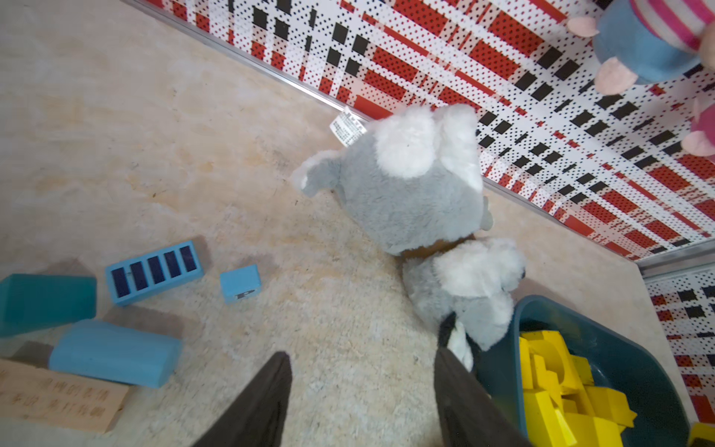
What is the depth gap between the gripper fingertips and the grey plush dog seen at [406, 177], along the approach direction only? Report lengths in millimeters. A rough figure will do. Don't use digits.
One hundred fifty-eight millimetres
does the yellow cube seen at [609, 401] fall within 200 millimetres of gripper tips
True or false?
False
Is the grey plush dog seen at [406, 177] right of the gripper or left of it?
Right
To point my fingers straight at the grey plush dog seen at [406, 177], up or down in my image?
Up
